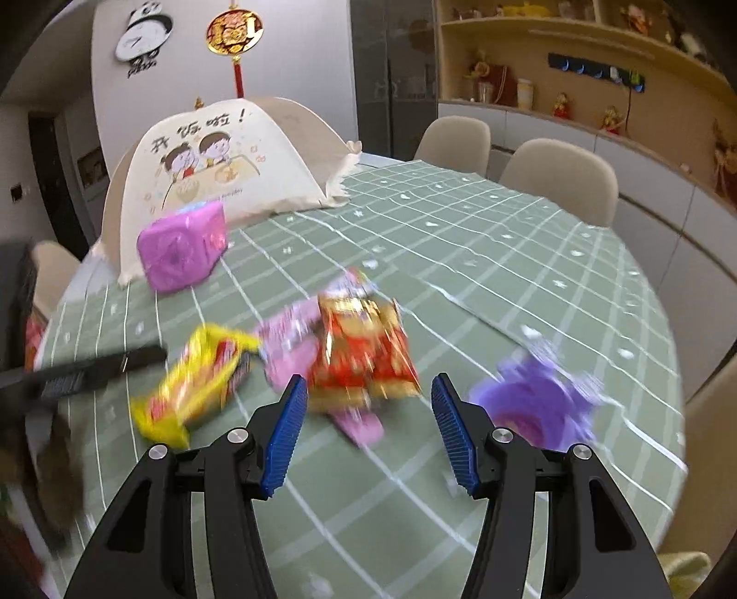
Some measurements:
Between the surface at (405, 359) and the surface at (408, 111), what's closest to the camera?
The surface at (405, 359)
What distance is the surface at (486, 189) from the camera at? Use mm. Roughly is fine.
504 millimetres
Camera distance of the surface at (188, 102)? Use mm. Roughly is fine.
1160 millimetres
Could you figure out which of the surface at (412, 143) and the surface at (523, 195) is farther away?
The surface at (412, 143)
Check whether the distance from the camera to the surface at (259, 273) is below 100 millimetres.
Nope
Work out how far the surface at (408, 111) is from the surface at (405, 359). Use mm. Roughly is fine.
1707 millimetres
